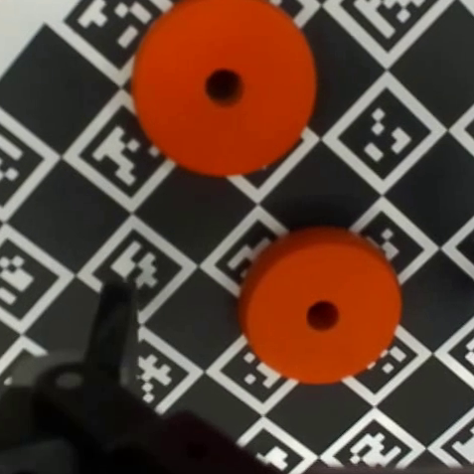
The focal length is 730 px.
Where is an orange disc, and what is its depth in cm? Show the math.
Position in the image: (223, 67)
Edge pixels: (132, 82), (315, 82)
Apparent span = 315 - 132 = 183 px
True span ≈ 3.6 cm
Depth = focal length · true span / apparent span = 730 · 3.6 / 183 = 14.4 cm
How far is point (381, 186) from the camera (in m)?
0.163
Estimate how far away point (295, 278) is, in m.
0.159
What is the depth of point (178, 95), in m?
0.144
